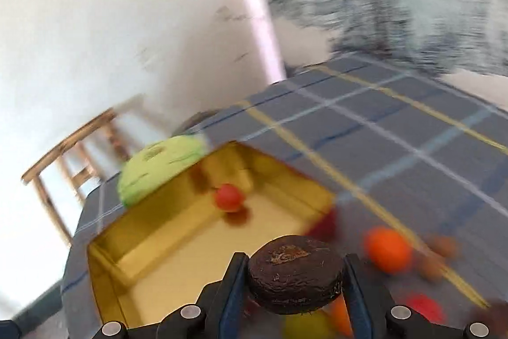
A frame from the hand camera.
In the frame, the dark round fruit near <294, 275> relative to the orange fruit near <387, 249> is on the left.
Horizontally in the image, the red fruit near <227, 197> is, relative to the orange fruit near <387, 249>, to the left.
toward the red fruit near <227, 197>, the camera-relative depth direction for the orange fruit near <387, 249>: farther
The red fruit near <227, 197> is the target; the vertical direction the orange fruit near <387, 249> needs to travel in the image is up.
